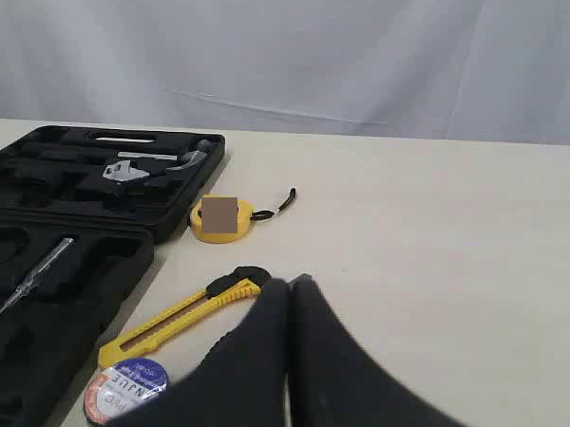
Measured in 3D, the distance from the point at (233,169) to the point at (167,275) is 0.220 m.
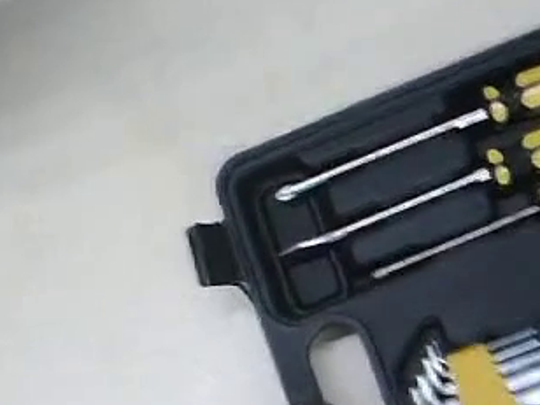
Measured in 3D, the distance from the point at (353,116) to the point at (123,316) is 0.144 m.
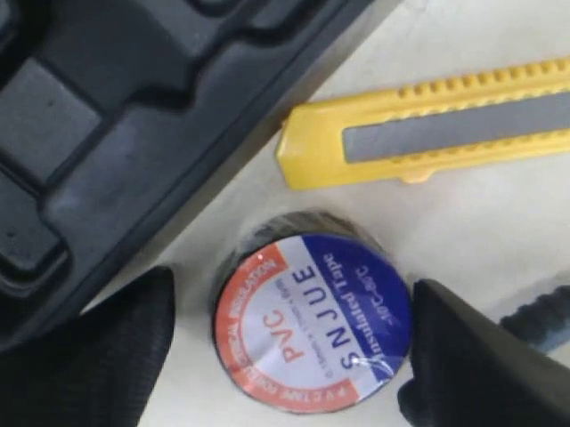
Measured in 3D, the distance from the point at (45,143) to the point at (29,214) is 0.026 m.
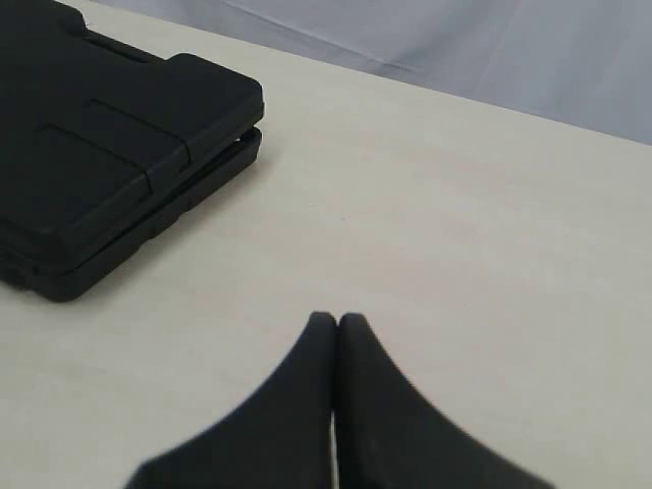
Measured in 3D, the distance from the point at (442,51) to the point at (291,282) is 0.785 m.
